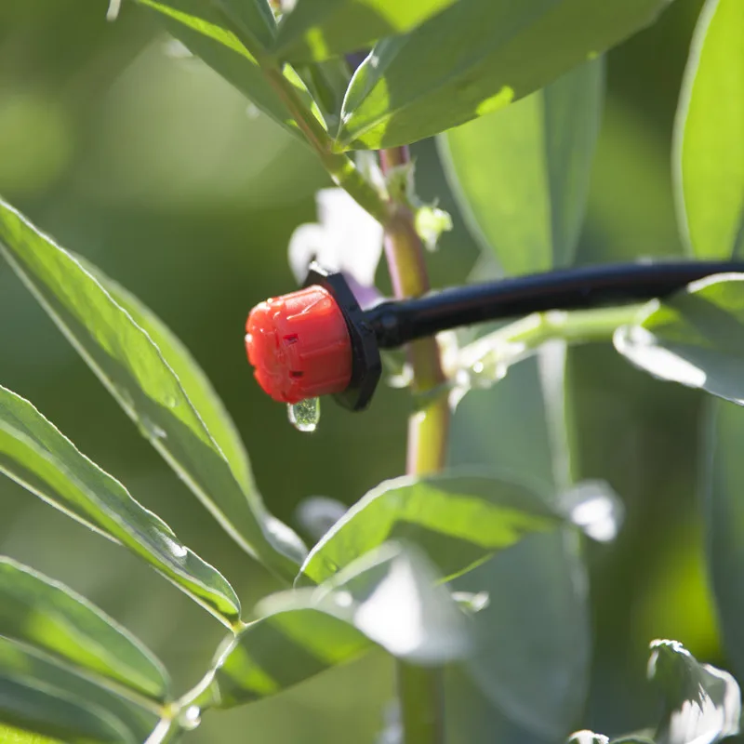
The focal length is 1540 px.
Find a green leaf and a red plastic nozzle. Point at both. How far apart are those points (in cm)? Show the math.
Green leaf: at (434, 522), depth ≈ 22.2 cm
Red plastic nozzle: at (299, 345), depth ≈ 22.7 cm
Difference in the image plane ≈ 3.2 cm
Depth difference = 22.7 - 22.2 = 0.5 cm
Total distance = √(difference in the image plane² + depth difference²) = √(3.2² + 0.5²) = 3.2 cm
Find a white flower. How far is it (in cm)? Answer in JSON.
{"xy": [338, 239], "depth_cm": 29.0}
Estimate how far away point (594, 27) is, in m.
0.208
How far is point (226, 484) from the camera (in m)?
0.234
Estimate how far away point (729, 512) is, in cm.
29.1
